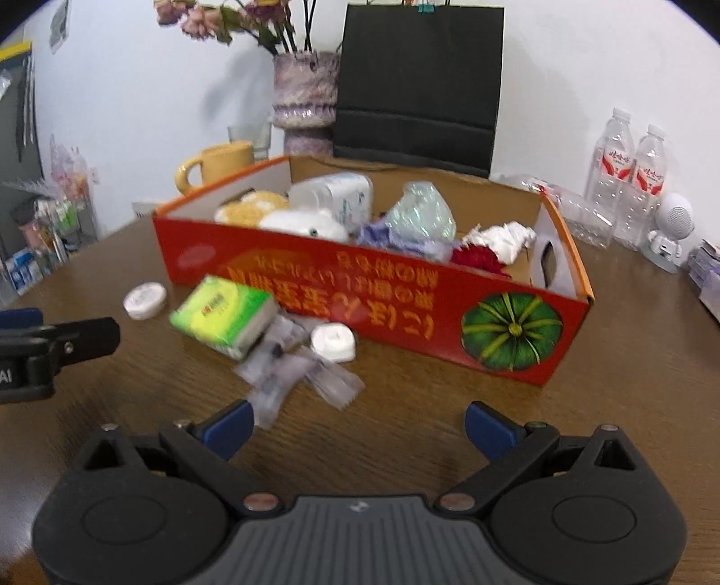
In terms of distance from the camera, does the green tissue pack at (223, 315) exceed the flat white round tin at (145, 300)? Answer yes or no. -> no
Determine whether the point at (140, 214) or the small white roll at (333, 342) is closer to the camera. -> the small white roll at (333, 342)
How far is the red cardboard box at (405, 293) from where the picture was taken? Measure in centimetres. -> roughly 18.9 cm
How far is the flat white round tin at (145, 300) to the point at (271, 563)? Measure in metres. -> roughly 0.269 m
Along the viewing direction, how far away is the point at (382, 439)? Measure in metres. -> roughly 0.168 m
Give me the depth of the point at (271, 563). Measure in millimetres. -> roughly 40 mm
